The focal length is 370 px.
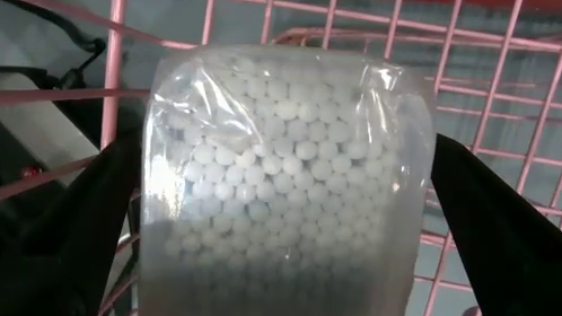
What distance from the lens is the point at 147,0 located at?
768 millimetres

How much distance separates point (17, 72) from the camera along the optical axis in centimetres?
57.7

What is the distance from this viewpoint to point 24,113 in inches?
23.15

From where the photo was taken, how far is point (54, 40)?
31.97 inches

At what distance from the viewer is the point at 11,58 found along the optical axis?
0.838m

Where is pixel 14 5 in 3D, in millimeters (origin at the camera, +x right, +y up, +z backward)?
(-623, 358, -803)

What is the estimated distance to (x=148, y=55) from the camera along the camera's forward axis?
0.799 metres

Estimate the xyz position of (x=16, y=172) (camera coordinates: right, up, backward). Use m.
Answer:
(-0.472, -0.025, -0.615)

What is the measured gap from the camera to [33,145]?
0.597 metres

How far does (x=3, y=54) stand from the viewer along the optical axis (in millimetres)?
837

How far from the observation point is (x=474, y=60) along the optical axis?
744mm

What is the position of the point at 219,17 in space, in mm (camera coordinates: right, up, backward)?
(-127, 286, -742)
